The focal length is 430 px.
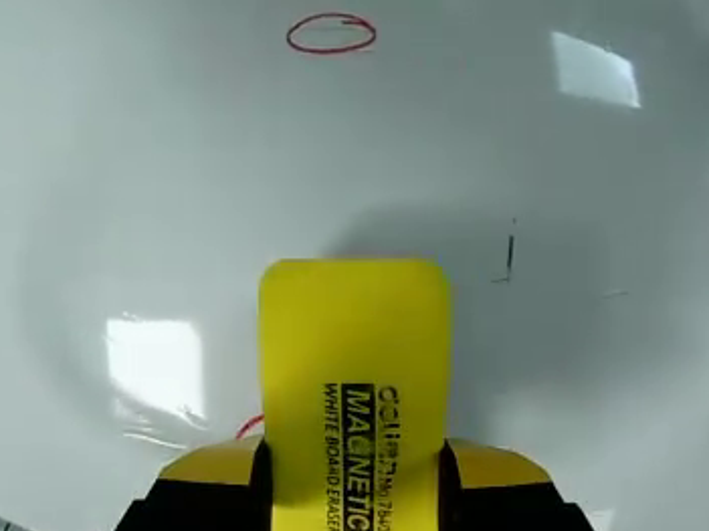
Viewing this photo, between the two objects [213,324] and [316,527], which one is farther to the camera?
[213,324]

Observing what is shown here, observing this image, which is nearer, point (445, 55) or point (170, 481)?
point (170, 481)

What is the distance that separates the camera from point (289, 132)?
0.15 m

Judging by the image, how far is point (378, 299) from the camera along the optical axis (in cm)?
9.6

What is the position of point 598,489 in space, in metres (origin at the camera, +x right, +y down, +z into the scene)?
(0.112, 0.104, 0.153)

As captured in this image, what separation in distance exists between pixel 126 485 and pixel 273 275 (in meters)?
0.14

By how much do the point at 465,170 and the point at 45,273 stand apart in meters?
0.18

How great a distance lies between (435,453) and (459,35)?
15.4 centimetres

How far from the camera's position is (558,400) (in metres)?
0.15

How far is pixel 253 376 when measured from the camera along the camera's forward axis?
0.15 m

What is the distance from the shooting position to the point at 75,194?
154 millimetres

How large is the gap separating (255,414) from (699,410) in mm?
213

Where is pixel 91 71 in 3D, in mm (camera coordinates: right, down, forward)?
(-122, -89, 155)

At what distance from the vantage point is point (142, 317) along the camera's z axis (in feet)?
0.51

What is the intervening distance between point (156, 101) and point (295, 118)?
6.1 cm

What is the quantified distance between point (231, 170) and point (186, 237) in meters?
0.03

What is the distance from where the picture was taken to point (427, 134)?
0.15 meters

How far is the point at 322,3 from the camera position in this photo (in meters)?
0.15

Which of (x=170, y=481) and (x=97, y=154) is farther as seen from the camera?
(x=97, y=154)

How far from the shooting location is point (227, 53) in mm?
155

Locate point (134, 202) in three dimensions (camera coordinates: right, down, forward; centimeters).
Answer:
(-8.9, -2.5, 15.4)
